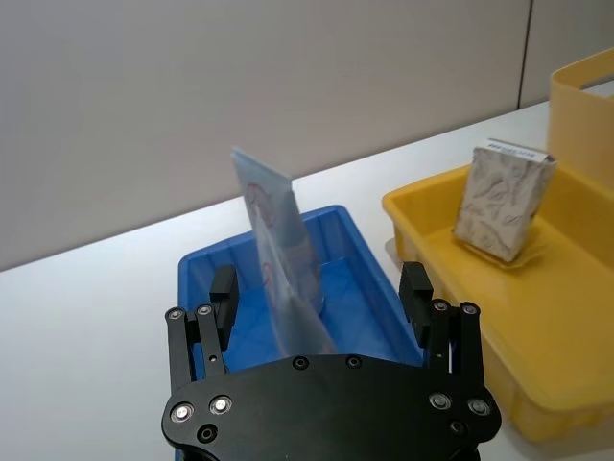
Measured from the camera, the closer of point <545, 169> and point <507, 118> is point <545, 169>.
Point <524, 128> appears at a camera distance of 0.59 m.
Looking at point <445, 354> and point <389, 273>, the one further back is point <389, 273>.
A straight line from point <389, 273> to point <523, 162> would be 0.16 m long.
